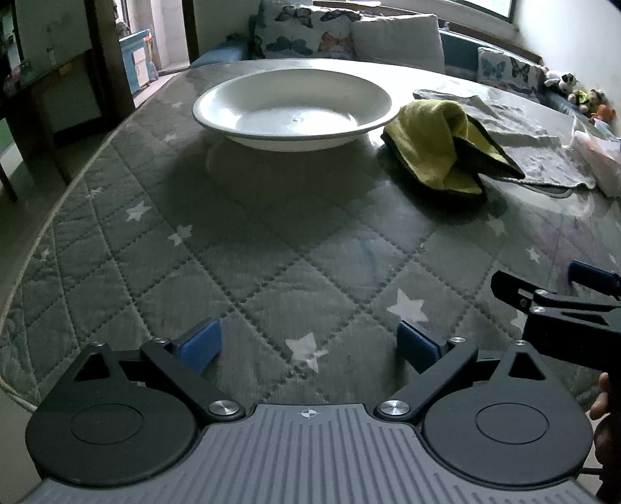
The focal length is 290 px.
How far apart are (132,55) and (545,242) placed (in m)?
3.376

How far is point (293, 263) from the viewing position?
0.622 feet

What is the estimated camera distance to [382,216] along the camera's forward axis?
0.218 metres

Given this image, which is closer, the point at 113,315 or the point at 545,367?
the point at 545,367

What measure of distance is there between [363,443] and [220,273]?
0.153m

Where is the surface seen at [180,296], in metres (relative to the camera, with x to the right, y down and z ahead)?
(-0.082, 0.027, 0.171)

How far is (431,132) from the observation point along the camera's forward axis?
0.250 metres

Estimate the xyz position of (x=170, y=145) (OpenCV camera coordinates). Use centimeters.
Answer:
(-16.0, -12.6, 29.1)

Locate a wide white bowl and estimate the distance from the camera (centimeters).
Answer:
(294,110), 33.1 centimeters

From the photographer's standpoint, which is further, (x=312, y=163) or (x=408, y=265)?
(x=312, y=163)

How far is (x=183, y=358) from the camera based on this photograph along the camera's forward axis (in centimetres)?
10.3

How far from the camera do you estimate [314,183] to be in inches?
9.54

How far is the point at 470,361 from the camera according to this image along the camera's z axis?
0.078 meters

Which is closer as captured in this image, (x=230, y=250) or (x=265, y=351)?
(x=265, y=351)

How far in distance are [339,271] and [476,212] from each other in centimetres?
14.5

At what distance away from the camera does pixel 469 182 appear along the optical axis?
236 mm

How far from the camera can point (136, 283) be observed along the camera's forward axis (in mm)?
175

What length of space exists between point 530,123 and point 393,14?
1.752 metres
